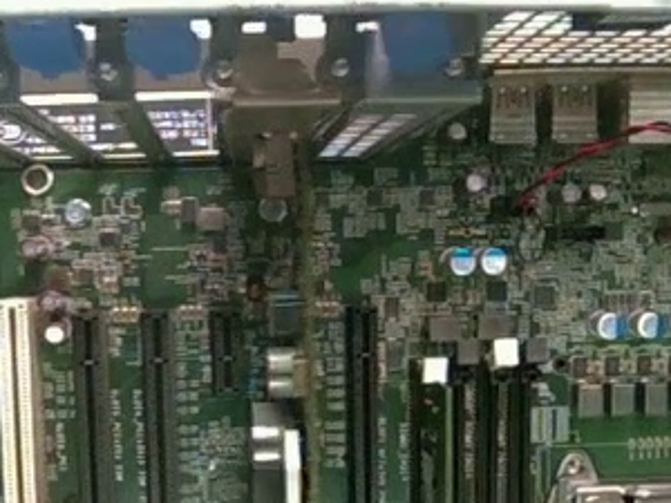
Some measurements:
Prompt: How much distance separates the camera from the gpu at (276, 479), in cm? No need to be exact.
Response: 20

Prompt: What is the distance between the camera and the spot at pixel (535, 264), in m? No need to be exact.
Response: 0.28

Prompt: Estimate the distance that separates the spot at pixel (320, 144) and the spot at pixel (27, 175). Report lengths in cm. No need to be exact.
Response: 9

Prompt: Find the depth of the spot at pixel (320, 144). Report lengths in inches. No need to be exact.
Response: 9

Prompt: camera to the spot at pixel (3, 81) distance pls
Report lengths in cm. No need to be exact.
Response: 15

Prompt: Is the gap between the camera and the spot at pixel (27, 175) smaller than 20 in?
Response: Yes.

